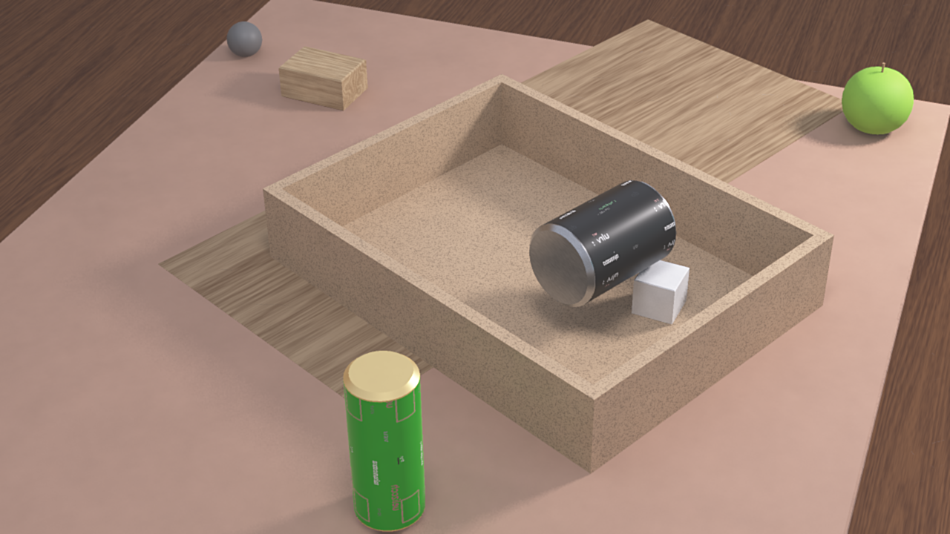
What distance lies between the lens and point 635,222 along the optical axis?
47.80 inches

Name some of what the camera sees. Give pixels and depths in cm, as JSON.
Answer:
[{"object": "block", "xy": [323, 78], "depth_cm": 156.1}, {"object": "can", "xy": [602, 242], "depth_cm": 119.0}]

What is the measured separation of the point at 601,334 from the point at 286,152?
1.407 feet

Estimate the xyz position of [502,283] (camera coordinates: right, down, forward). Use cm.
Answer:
(2.5, 1.5, 131.7)

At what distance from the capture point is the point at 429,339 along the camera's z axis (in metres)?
1.215

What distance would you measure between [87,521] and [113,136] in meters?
1.951

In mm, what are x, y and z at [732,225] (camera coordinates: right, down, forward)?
(229, -37, 1314)

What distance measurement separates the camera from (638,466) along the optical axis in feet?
3.709

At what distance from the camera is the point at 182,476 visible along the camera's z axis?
1128 mm

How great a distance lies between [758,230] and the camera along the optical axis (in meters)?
1.292

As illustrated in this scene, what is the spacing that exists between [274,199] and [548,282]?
0.264 meters

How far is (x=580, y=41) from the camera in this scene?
3.241 meters

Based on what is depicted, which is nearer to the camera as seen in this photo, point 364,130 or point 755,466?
point 755,466

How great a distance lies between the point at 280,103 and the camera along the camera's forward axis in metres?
1.590

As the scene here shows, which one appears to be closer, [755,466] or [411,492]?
[411,492]

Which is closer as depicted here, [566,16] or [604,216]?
[604,216]

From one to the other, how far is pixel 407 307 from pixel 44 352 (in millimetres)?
313

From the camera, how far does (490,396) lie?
1.183m
